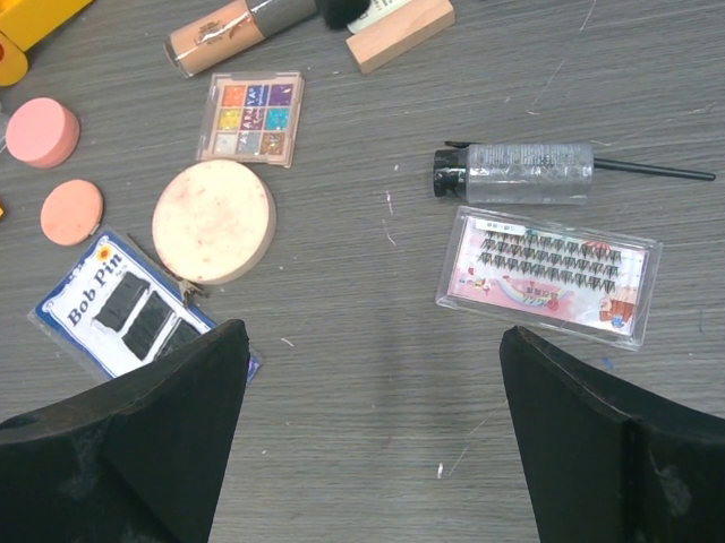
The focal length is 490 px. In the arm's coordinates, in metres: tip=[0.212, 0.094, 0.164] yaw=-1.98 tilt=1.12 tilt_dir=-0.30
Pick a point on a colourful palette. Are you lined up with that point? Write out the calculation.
Colourful palette: at (249, 123)
Where the gripper would land if it went straight down: (432, 366)
Error right in the image ≈ -0.127 m
Error up in the image ≈ 0.174 m
Image right, in the arm's axes = (cos(yaw), sin(yaw)) = (cos(-1.98), sin(-1.98)) = (-0.398, -0.917)
Image up, in the arm's axes = (-sin(yaw), cos(yaw)) = (0.917, -0.398)
Move = error right * image right + error up * image up = -0.127 * (-0.398, -0.917) + 0.174 * (0.917, -0.398) = (0.210, 0.047) m
Target = tip + move = (0.212, 0.094) + (0.210, 0.047) = (0.422, 0.141) m
Length of the move = sqrt(0.210^2 + 0.047^2) = 0.215 m
Lined up (within 0.02 m)? 0.215 >= 0.02, so no
